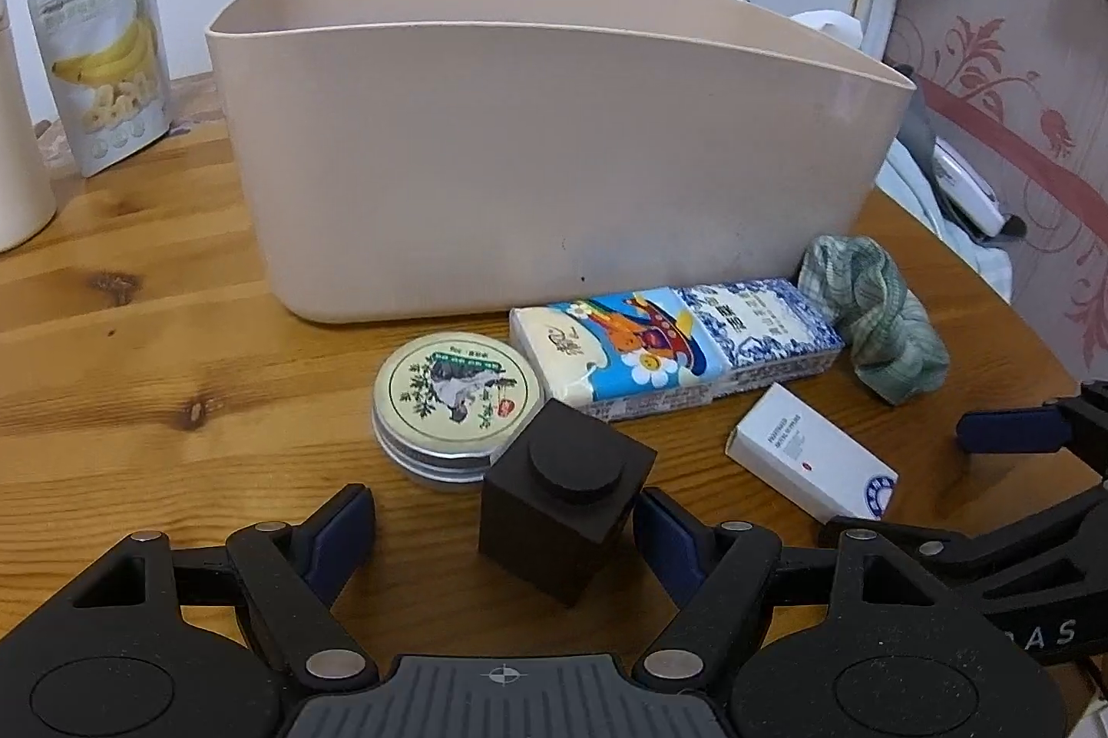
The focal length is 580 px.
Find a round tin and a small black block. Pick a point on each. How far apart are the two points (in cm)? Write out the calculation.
Round tin: at (454, 396), depth: about 17.3 cm
Small black block: at (560, 493), depth: about 12.2 cm
Gap in the image plane: about 3.3 cm
Depth gap = 17.3 - 12.2 = 5.1 cm
Straight-line distance = sqrt(gap in the image plane^2 + depth gap^2) = sqrt(3.3^2 + 5.1^2) = 6.1 cm
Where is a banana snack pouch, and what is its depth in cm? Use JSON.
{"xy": [95, 22], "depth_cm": 27.3}
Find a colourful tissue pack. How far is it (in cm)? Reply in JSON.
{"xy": [629, 354], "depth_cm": 18.9}
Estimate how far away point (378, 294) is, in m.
0.203
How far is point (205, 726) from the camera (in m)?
0.045
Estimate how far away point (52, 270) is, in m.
0.243
